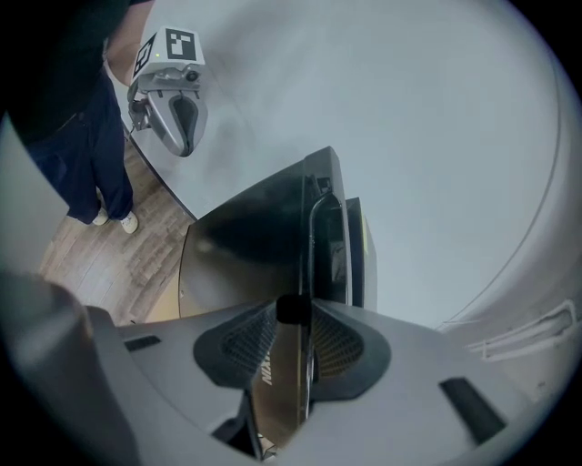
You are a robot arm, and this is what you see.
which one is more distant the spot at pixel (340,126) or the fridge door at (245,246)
spot at pixel (340,126)
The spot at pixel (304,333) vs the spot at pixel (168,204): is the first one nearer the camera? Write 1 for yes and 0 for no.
1
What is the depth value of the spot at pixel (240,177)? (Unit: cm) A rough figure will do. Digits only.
57
